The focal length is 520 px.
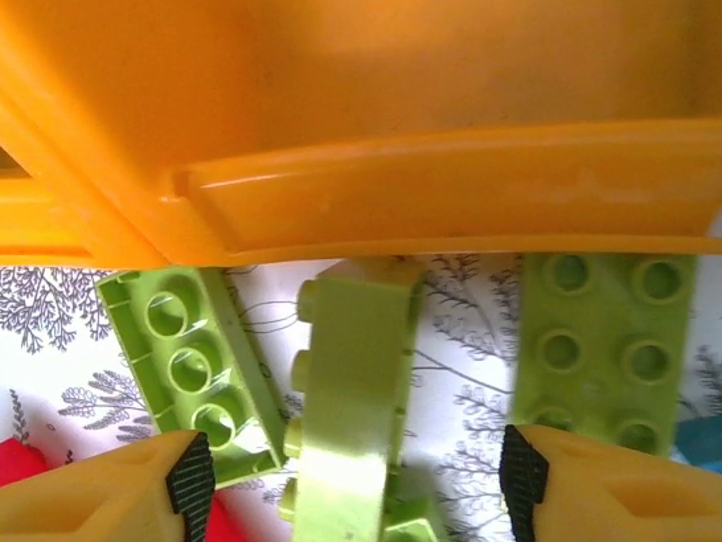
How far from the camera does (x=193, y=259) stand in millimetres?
108

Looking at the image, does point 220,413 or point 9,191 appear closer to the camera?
point 9,191

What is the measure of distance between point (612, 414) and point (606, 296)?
0.024 m

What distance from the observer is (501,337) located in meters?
0.129

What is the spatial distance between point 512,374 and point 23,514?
10.3 cm

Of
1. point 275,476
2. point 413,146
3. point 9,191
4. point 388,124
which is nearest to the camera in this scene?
point 413,146

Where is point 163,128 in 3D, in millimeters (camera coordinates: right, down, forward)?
(-37, -27, 95)

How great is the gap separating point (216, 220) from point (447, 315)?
63 millimetres

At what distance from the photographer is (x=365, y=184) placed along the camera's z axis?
0.088 meters

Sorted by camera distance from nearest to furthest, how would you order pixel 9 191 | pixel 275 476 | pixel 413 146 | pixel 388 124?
pixel 413 146
pixel 9 191
pixel 388 124
pixel 275 476

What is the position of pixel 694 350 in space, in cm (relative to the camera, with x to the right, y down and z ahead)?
(7.6, 1.8, 11.9)

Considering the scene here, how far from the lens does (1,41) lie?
6.4 cm

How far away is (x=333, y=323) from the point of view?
10.4cm

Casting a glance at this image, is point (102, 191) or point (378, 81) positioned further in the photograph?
point (378, 81)

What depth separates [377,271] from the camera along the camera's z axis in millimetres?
112

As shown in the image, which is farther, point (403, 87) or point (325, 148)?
point (403, 87)

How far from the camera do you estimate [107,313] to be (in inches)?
5.51

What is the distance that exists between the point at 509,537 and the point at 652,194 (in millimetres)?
98

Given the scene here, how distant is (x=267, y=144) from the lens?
131mm

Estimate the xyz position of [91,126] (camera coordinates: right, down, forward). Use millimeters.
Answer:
(-42, -23, 79)

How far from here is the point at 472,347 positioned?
0.131 metres

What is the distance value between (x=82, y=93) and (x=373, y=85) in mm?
69

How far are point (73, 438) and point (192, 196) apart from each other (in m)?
0.117
